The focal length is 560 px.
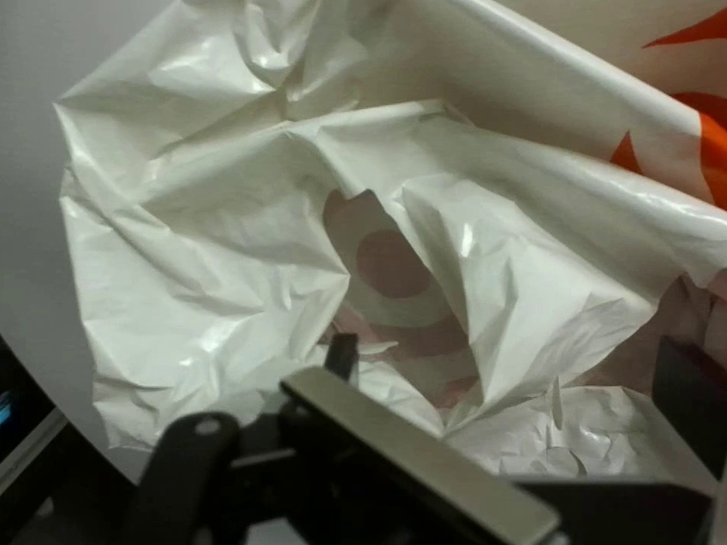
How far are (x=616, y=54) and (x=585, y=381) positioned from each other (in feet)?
0.59

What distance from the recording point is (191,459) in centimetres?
9.7

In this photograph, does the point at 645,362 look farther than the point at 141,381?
Yes

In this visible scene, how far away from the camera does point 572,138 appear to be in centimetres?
19.8

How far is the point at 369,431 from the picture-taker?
0.320 ft

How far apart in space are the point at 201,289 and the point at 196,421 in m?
0.14

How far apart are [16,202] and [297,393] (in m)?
0.34

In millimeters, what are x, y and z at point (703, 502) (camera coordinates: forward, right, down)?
(87, 55, 38)

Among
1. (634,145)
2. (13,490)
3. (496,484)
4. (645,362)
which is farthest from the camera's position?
(13,490)

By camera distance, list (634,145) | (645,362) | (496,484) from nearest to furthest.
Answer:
(496,484) → (634,145) → (645,362)

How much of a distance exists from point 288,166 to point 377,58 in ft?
0.18

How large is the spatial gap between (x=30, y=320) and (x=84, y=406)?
9.4cm

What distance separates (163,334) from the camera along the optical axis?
0.24m

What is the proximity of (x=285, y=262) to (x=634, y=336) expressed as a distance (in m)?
0.18

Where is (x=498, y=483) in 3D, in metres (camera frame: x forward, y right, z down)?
(0.082, 0.020, 0.032)

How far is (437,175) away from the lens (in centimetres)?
22.3

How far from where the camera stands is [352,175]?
219 millimetres

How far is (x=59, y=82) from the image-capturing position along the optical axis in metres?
0.32

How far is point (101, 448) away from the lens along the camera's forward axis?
1.738 feet

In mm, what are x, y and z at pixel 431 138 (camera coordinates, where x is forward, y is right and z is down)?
(220, 27, -54)

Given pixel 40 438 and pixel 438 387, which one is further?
pixel 40 438

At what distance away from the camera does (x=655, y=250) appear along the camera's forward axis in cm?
19.5

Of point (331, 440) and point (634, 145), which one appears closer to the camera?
point (331, 440)
